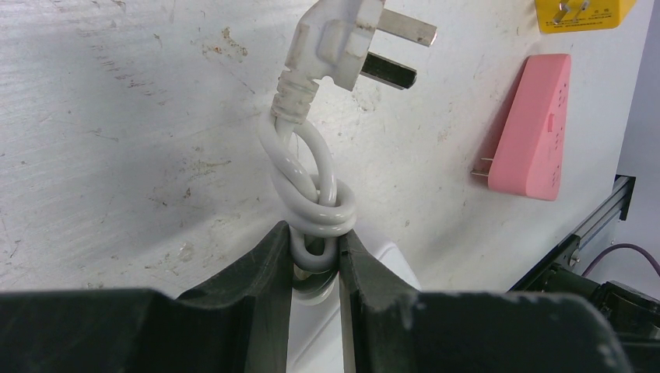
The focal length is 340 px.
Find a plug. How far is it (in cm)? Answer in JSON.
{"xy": [340, 23], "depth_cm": 9.8}
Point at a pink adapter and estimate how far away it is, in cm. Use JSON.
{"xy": [523, 174], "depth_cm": 27.0}
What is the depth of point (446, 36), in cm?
24.0
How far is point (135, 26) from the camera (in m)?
0.136
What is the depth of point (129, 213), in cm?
15.5
